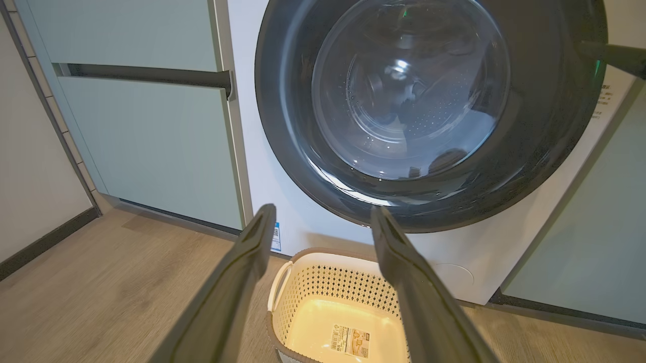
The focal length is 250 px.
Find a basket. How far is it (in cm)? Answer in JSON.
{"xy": [335, 324], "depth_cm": 55.4}
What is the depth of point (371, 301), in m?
0.578
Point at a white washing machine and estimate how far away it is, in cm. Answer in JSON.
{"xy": [467, 78], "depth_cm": 35.3}
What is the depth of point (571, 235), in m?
0.423
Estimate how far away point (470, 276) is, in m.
0.540
